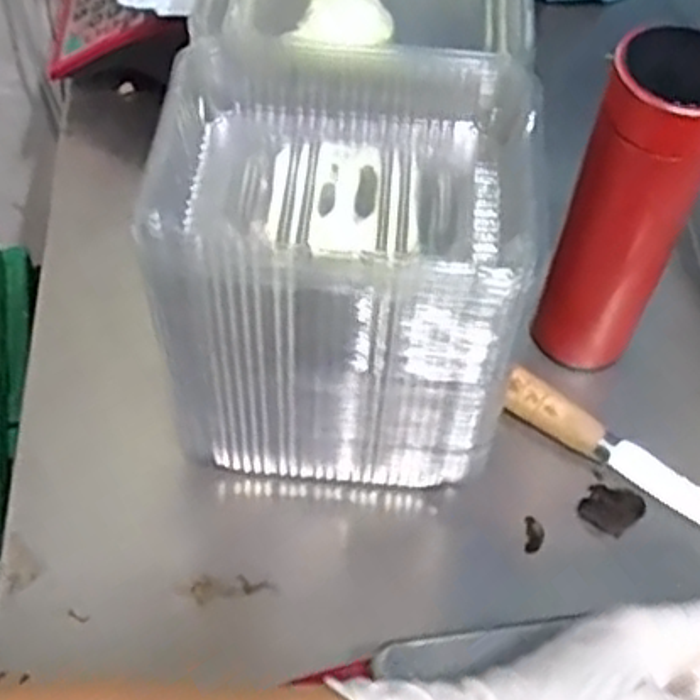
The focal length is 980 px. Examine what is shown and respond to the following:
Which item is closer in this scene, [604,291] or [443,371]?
[443,371]

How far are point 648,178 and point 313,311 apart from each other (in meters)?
0.195

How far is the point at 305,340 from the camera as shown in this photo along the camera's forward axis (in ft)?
1.479

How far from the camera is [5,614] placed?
0.527 metres

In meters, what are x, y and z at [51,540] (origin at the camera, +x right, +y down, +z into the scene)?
(-0.163, 0.104, 0.544)

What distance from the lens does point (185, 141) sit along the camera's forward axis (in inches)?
18.00

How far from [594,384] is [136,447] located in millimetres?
302

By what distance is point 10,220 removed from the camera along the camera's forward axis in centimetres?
121.1

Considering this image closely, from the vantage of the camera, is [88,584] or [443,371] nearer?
[443,371]

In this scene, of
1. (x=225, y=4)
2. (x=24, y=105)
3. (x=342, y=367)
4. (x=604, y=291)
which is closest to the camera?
(x=342, y=367)

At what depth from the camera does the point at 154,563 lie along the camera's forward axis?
543mm

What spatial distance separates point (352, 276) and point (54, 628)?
26.0 cm

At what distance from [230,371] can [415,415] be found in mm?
95

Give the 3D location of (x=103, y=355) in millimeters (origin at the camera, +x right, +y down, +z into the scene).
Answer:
(-146, 3, 584)

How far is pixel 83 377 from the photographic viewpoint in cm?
57.8

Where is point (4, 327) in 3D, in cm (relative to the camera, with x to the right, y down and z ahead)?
(-29.6, -2.0, 84.1)

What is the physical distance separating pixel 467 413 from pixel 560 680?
0.194 metres

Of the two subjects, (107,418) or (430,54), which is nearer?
(430,54)

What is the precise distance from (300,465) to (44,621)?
6.16 inches

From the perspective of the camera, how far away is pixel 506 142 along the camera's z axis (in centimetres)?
47.5

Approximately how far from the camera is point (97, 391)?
574 mm

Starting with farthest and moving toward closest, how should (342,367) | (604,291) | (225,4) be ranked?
(604,291)
(225,4)
(342,367)

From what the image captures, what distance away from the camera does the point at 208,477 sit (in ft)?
1.874
